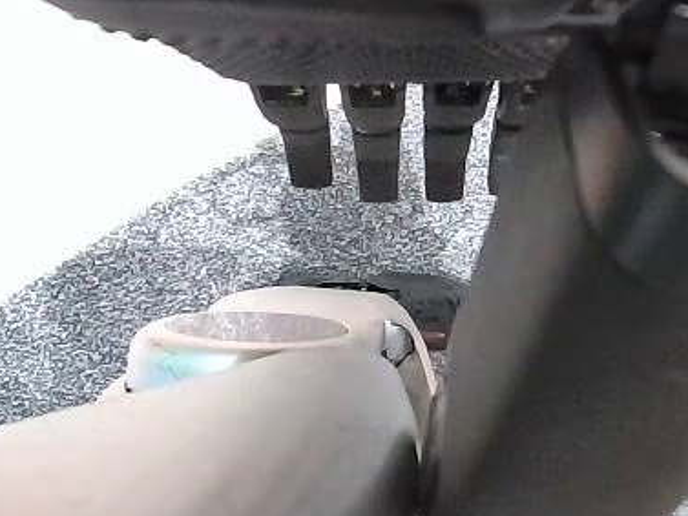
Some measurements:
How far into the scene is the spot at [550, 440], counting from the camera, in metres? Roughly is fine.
0.07 m
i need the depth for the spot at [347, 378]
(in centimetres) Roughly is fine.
11 cm
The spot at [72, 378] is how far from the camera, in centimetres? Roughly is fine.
48 cm
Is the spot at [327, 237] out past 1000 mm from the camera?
No
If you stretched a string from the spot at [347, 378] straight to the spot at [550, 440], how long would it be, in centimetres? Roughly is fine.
5 cm
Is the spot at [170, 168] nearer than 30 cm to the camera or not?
No
